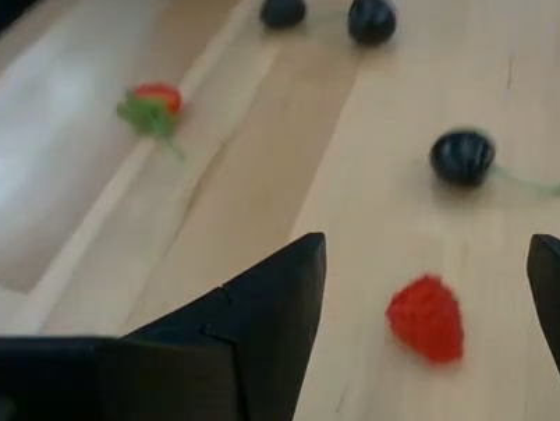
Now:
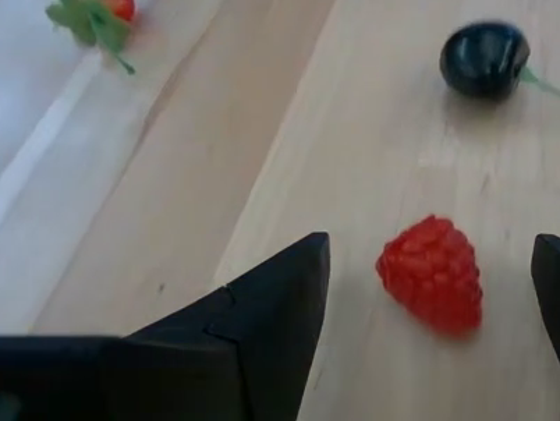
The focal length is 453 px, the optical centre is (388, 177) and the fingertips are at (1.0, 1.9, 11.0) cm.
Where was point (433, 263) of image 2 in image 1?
[428, 309]
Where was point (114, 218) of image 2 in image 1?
[168, 277]
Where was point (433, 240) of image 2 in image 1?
[429, 291]
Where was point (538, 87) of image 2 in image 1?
[503, 176]
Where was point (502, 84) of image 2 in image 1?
[476, 175]
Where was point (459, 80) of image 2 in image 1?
[444, 171]
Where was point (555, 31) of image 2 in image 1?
[513, 133]
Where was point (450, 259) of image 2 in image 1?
[441, 306]
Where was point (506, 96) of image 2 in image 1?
[478, 184]
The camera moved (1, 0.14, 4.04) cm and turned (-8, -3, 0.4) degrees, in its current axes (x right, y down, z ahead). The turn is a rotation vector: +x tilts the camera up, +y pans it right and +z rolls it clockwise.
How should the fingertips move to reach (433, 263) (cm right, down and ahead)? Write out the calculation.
In image 1: (428, 309)
Lens distortion: small
With the camera's turn undone = (428, 309) rotated by (8, 3, -0.4) degrees = (451, 243)
Disparity in y = 243 - 263 = -20 px
Pixels from centre = 243 - 177 = 66 px
Depth = (focal length * move down - pixels from centre * move ahead) / disparity = (453 * 0.14 - 66 * 4.04) / (-20) = (63.42 - 266.64) / (-20) = -203.22 / (-20) = 10.2 cm
Right of the camera = (x - centre x) * depth / focal length = (433 - 388) * 10.2 / 453 = 1.0 cm
Down from the camera = (y - centre y) * depth / focal length = (263 - 177) * 10.2 / 453 = 1.9 cm
Offset = (right, down, depth) - fingertips = (1.0, 1.9, 10.2) - (1.0, 1.9, 11.0) = (0.0, 0.0, -0.8) cm
If I closed now, would that point be between the fingertips? yes
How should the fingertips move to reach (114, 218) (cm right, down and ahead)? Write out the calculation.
In image 1: (168, 277)
Lens distortion: small
With the camera's turn undone = (168, 277) rotated by (8, 3, -0.4) degrees = (201, 212)
Disparity in x = 201 - 114 = 87 px
Pixels from centre = 201 - 388 = -187 px
Depth = (focal length * move right - pixels from centre * move ahead) / disparity = (453 * 1 - (-187) * 4.04) / 87 = (453 - (-755.48)) / 87 = 1208.48 / 87 = 13.9 cm
Right of the camera = (x - centre x) * depth / focal length = (114 - 388) * 13.9 / 453 = -8.4 cm
Down from the camera = (y - centre y) * depth / focal length = (218 - 177) * 13.9 / 453 = 1.3 cm
Offset = (right, down, depth) - fingertips = (-8.4, 1.3, 13.9) - (1.0, 1.9, 11.0) = (-9.4, -0.6, 2.9) cm
If I closed now, would that point be between the fingertips? no
